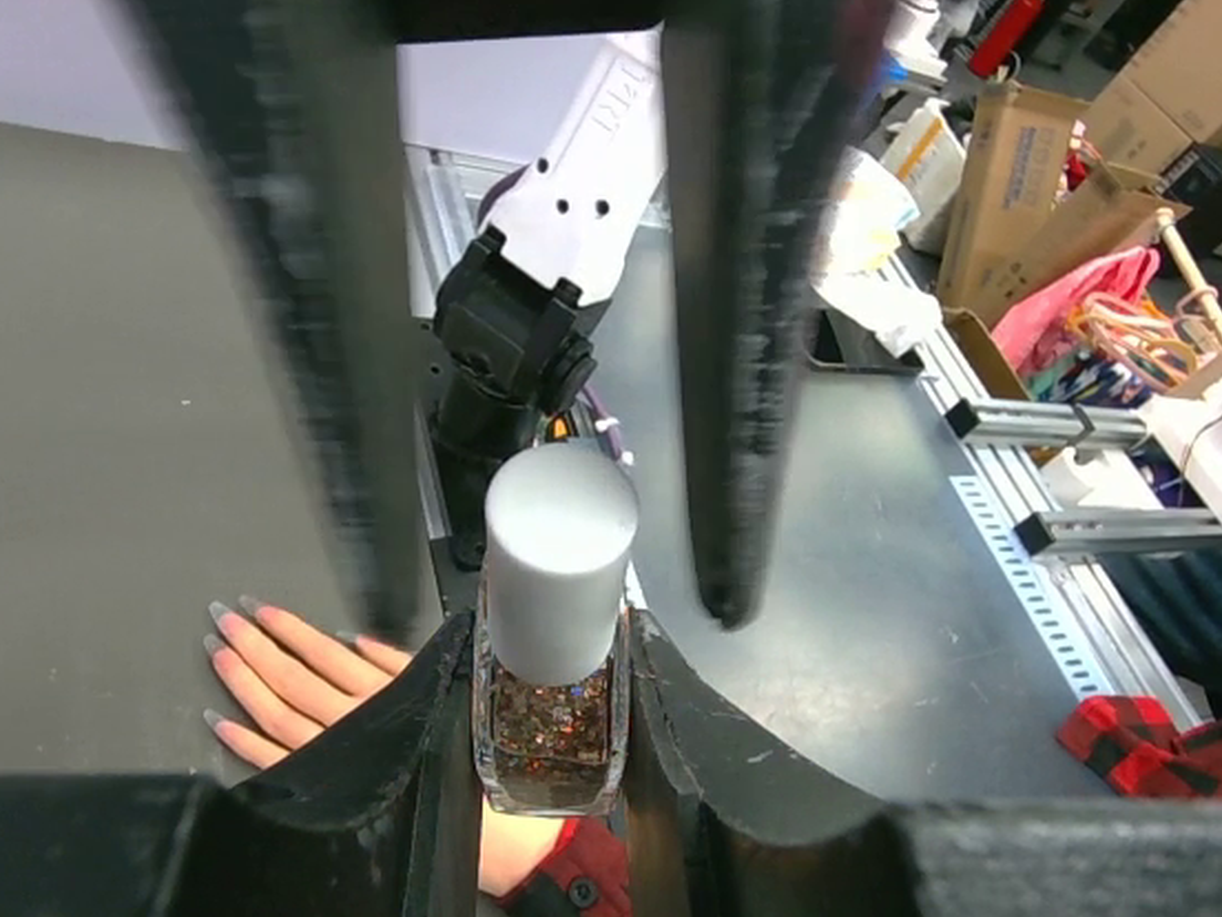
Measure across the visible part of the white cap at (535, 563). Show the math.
True size ~ 1.6 cm
Edge pixels: (485, 563), (627, 563)
Apparent size = 627 - 485 = 142 px
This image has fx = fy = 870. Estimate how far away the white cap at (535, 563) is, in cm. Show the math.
Distance = focal length * true size / apparent size = 870 * 1.6 / 142 = 9.8 cm
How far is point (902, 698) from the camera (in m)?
0.569
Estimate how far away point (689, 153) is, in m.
0.086
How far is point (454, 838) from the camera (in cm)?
10.0
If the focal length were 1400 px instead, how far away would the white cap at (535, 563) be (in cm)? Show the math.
Distance = focal length * true size / apparent size = 1400 * 1.6 / 142 = 15.8 cm
